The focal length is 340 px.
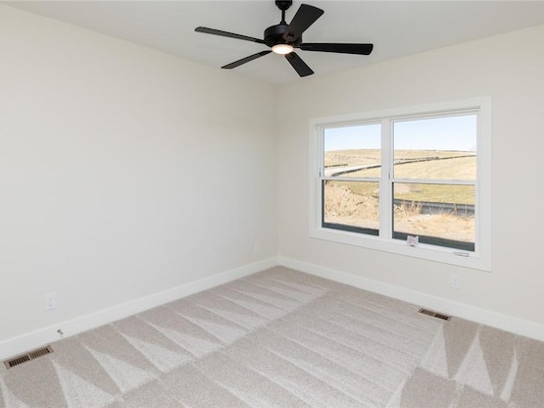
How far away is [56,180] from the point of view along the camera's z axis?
9.06ft

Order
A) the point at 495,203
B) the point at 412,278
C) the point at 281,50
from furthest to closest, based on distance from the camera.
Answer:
the point at 412,278, the point at 495,203, the point at 281,50

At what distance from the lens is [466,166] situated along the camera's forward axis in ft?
10.7

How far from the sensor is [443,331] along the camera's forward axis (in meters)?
2.94

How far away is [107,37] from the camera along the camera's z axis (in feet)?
9.81

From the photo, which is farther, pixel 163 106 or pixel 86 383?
pixel 163 106

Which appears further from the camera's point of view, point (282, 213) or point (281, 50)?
point (282, 213)

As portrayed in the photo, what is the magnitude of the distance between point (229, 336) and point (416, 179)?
2.46 meters

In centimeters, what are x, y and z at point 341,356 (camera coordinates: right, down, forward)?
(53, 116, 257)

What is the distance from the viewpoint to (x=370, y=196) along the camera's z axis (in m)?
4.02

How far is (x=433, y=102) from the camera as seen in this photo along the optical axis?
3.32 metres

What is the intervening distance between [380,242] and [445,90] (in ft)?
5.52

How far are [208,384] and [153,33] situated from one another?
283 centimetres

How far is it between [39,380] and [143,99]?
8.01 feet

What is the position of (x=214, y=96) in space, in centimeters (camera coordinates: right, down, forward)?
(-67, -124, 392)

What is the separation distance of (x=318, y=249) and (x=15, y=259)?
3163 mm

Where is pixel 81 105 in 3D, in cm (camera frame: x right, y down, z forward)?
(-162, -84, 287)

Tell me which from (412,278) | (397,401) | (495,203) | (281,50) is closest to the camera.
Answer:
(397,401)

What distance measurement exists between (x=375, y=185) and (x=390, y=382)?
2236mm

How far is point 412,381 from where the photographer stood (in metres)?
2.27

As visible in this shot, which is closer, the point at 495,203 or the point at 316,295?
the point at 495,203

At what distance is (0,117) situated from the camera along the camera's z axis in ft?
8.09

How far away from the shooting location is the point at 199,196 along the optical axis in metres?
3.84
